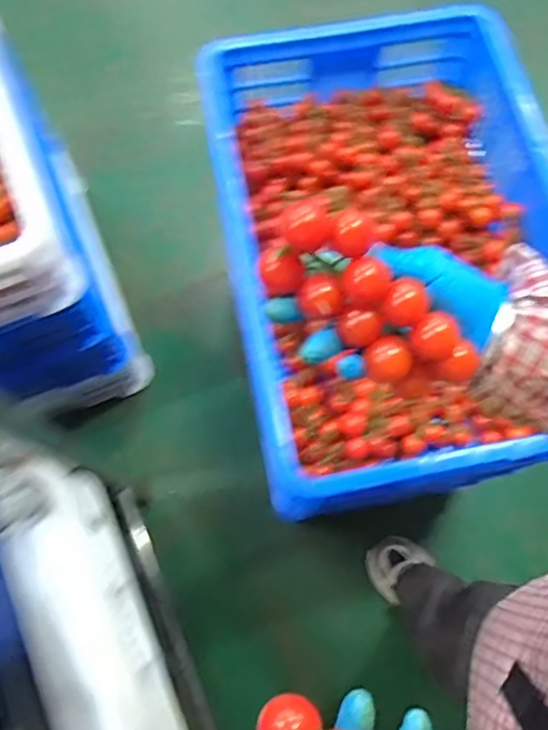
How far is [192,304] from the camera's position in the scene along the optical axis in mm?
1330

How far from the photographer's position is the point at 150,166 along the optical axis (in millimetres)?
1459

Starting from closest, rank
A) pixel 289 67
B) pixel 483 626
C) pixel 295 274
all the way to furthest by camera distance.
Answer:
pixel 295 274 < pixel 483 626 < pixel 289 67

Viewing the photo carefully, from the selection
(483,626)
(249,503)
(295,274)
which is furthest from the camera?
(249,503)

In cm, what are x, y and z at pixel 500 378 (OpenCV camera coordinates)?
(13.0, 0.8, 33.3)

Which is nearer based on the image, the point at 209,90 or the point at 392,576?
the point at 209,90

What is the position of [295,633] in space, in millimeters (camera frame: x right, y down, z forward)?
(39, 500, 1080)

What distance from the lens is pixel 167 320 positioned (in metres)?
1.33

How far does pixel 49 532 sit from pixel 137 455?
1.667 ft

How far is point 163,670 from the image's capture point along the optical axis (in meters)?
0.70

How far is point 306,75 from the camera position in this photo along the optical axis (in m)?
0.81

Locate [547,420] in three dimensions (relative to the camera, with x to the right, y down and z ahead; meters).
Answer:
(0.160, 0.032, 0.339)

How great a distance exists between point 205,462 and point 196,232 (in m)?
0.57

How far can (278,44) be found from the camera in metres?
0.77

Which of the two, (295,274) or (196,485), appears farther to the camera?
(196,485)

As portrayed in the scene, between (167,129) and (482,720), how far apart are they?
4.491 feet

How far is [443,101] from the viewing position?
0.80 meters

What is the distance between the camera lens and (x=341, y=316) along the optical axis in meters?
0.32

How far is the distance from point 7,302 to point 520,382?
665 mm

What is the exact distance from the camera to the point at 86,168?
1.48 meters

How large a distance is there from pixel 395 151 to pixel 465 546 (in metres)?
0.78

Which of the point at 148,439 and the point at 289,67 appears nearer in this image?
the point at 289,67

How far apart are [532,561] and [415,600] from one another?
11.39 inches
